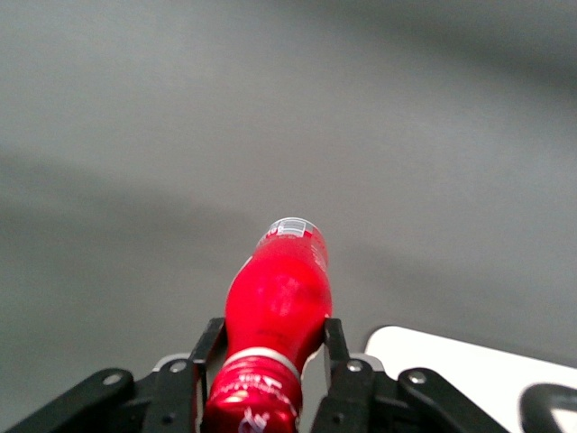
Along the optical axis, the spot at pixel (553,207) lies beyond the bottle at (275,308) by 13.9 in.
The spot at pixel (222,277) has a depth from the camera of 20.0 in.
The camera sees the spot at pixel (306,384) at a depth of 21.4 in.
